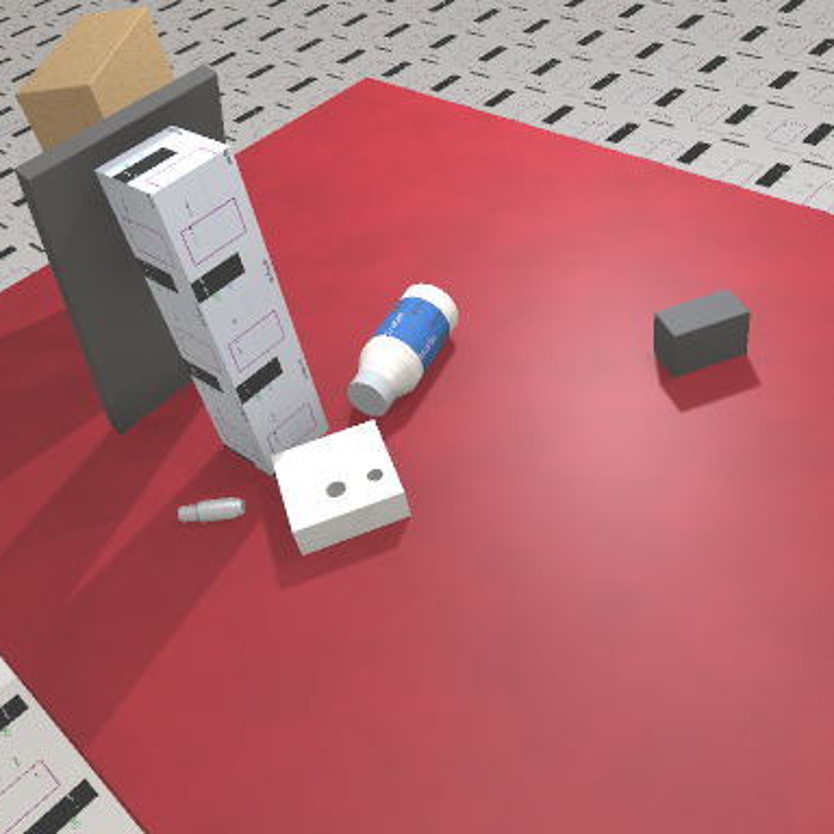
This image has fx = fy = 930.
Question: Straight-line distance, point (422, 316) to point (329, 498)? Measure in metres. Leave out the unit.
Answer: 0.15

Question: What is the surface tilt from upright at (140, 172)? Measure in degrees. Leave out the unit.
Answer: 90

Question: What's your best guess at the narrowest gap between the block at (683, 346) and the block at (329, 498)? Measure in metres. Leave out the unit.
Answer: 0.20

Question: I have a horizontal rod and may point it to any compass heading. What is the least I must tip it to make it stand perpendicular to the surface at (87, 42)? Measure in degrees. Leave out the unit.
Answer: 90

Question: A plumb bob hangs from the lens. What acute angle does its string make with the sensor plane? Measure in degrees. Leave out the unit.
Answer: 44

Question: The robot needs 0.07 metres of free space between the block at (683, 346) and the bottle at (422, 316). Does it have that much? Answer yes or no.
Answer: yes

